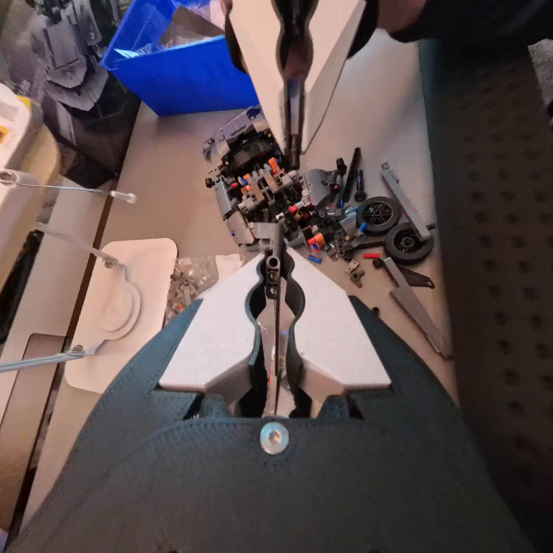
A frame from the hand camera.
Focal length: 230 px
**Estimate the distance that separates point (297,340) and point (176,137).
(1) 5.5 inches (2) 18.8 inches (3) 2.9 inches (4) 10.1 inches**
2

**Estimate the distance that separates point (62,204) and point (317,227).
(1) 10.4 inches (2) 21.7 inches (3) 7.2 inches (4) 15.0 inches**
2

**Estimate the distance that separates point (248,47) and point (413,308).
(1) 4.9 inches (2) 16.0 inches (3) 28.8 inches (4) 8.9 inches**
4

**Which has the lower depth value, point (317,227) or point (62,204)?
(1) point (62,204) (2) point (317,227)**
2

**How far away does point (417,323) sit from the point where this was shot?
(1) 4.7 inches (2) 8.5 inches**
2

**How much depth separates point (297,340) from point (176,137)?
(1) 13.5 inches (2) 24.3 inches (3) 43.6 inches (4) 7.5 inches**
1

